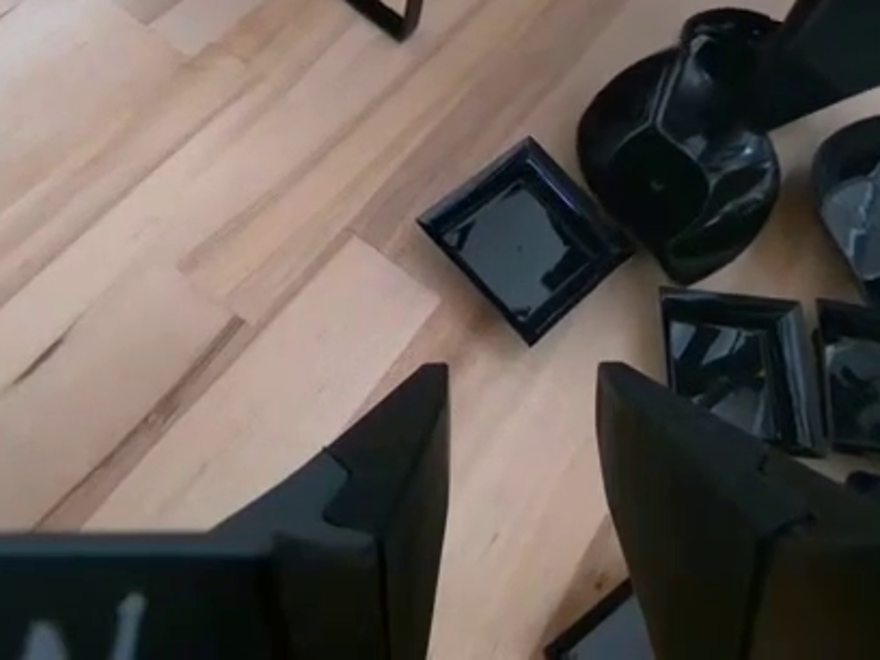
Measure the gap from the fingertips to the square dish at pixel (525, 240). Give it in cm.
16.5
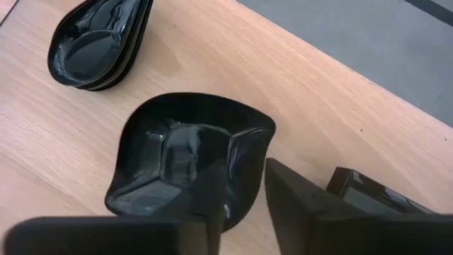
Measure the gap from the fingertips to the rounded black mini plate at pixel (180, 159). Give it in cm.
4.9
